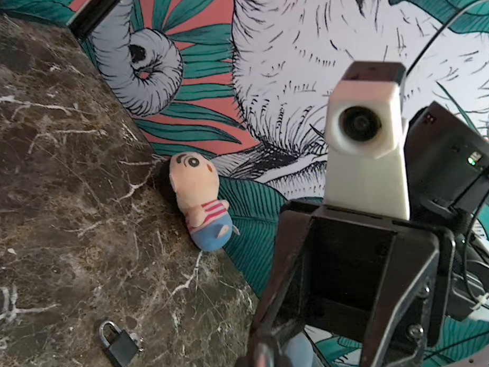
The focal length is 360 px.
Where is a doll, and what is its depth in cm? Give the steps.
Position in the image: (191, 169)
Endpoints: (184, 152), (218, 248)
Span in the image = sqrt((218 - 184)**2 + (248 - 152)**2) = 102 px
Physical span ~ 16.8 cm
Distance = focal length * physical span / span in the image = 360 * 16.8 / 102 = 59.3 cm
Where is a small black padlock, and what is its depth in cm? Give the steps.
Position in the image: (124, 348)
Endpoints: (99, 326), (131, 360)
Span in the image = sqrt((131 - 99)**2 + (360 - 326)**2) = 47 px
Physical span ~ 5.1 cm
Distance = focal length * physical span / span in the image = 360 * 5.1 / 47 = 39.1 cm
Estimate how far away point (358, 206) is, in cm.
21.9
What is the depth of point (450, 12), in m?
0.62
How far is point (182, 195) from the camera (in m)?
0.61
